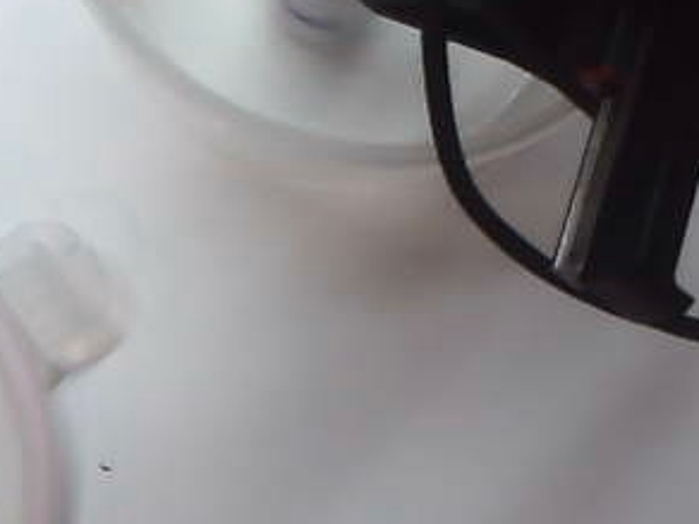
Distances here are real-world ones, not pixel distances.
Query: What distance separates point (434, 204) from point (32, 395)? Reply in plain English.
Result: Measured point to point, point (434, 204) and point (32, 395) are 12.3 centimetres apart.
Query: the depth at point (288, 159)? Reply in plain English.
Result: The picture puts point (288, 159) at a depth of 30.6 centimetres.
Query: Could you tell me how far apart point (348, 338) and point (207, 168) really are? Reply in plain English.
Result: The real-world distance between point (348, 338) and point (207, 168) is approximately 6.2 centimetres.
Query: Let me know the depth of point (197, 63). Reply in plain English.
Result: From the lens, point (197, 63) is about 30.5 centimetres away.
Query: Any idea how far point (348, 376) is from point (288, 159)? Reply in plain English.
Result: As the crow flies, point (348, 376) to point (288, 159) is 6.4 centimetres.
